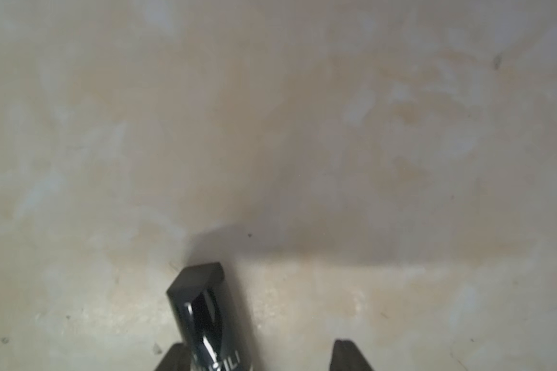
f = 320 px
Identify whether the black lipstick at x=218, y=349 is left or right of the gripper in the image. left
